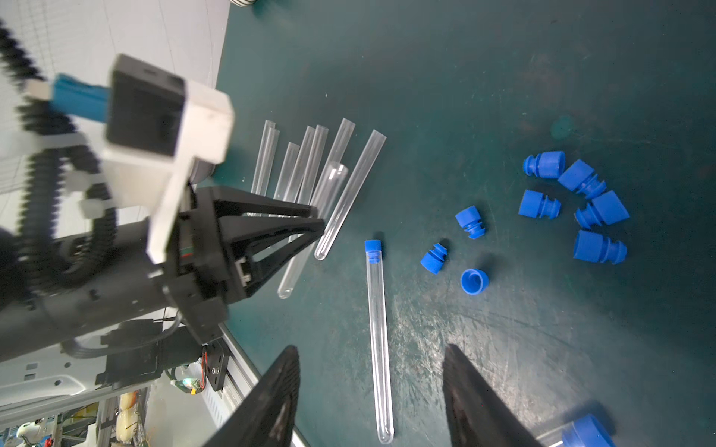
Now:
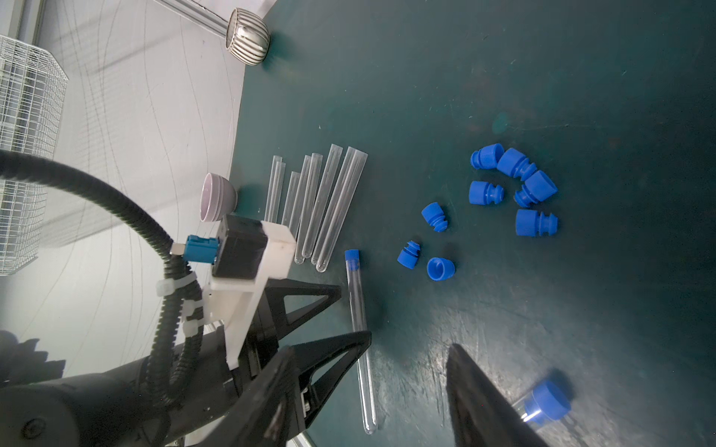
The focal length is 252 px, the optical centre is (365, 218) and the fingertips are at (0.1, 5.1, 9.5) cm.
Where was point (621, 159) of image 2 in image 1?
[713, 192]
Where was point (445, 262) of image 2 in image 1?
[482, 274]
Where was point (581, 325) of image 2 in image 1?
[635, 363]
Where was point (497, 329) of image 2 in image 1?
[533, 351]
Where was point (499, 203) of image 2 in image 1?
[553, 219]
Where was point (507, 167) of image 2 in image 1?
[573, 181]
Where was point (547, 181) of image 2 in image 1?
[619, 204]
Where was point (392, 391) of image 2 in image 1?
[399, 397]
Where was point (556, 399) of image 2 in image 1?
[602, 436]
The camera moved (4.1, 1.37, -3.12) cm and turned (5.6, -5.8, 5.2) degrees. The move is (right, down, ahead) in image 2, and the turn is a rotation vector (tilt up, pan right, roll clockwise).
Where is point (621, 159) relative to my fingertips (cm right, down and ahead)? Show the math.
Match in image 1: (713, 192)
Lens distortion: small
Without the rotation = (713, 192) rotated by (-5.6, 5.8, -5.2) degrees = (790, 177)
Shift in x = 790 - 621 = 169 px
Pixels from centre = 790 - 365 = 425 px
Depth = (focal length * move right - pixels from centre * move ahead) / shift = (252 * 4.1 - 425 * (-3.12)) / 169 = (1033.2 - (-1326)) / 169 = 2359.2 / 169 = 14.0 cm
Right of the camera ~ 14.2 cm
Down from the camera ~ -3.0 cm
From the fingertips = (right, down, depth) - fingertips = (14.2, -3.0, 14.0) - (0.1, 5.1, 9.5) = (14.1, -8.1, 4.5) cm
Between the fingers? no
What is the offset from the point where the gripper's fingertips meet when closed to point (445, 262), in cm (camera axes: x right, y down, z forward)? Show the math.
Match in image 1: (482, 274)
Lens distortion: small
Without the rotation = (482, 274) rotated by (-5.6, 5.8, -5.2) degrees = (525, 291)
Shift in x = 525 - 445 = 80 px
Pixels from centre = 525 - 365 = 160 px
Depth = (focal length * move right - pixels from centre * move ahead) / shift = (252 * 4.1 - 160 * (-3.12)) / 80 = (1033.2 - (-499.2)) / 80 = 1532.4 / 80 = 19.2 cm
Right of the camera ~ 6.0 cm
Down from the camera ~ 3.1 cm
From the fingertips = (right, down, depth) - fingertips = (6.0, 3.1, 19.2) - (0.1, 5.1, 9.5) = (5.9, -2.0, 9.7) cm
Between the fingers? no
